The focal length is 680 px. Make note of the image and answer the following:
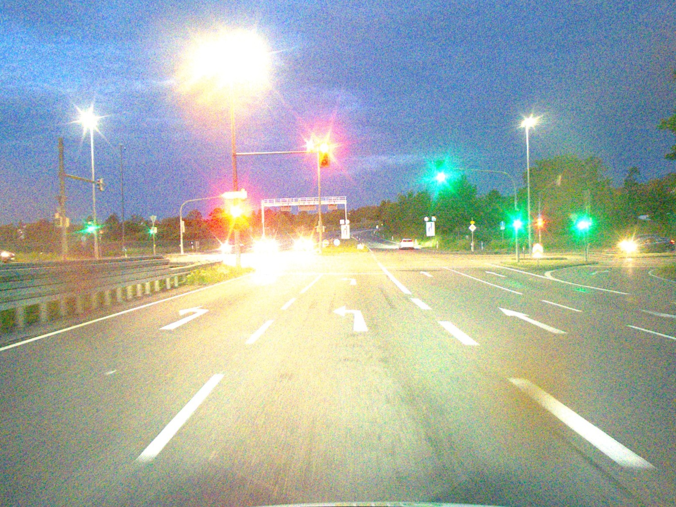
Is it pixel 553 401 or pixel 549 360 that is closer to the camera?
pixel 553 401

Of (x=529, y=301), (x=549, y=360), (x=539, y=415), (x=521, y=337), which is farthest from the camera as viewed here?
(x=529, y=301)

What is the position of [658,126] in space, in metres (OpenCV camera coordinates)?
(15.86, -6.00, 33.36)

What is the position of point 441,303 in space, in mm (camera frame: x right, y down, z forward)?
(2768, 1286, 18206)

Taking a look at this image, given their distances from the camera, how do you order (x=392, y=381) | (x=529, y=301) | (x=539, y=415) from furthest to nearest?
(x=529, y=301) → (x=392, y=381) → (x=539, y=415)

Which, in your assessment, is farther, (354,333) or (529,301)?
(529,301)

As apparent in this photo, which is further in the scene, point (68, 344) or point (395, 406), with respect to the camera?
point (68, 344)

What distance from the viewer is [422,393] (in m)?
7.21

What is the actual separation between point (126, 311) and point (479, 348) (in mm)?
8967

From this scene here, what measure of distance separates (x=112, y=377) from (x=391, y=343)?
453 centimetres

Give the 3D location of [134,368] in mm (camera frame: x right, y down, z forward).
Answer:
(-2546, 1368, 8602)

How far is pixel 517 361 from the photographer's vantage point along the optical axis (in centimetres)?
924

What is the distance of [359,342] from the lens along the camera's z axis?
11146 mm

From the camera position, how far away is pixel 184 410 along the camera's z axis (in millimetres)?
6411

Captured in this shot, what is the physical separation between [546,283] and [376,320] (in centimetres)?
1519

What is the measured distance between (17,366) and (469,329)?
25.0ft

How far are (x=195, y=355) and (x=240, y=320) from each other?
4427 mm

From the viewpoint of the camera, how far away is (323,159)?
3814 cm

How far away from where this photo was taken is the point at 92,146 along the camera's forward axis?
57889 mm

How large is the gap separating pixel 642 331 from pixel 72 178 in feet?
138

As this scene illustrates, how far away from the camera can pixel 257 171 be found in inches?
1503

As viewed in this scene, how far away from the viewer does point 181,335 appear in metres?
11.8

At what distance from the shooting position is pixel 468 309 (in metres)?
16.8
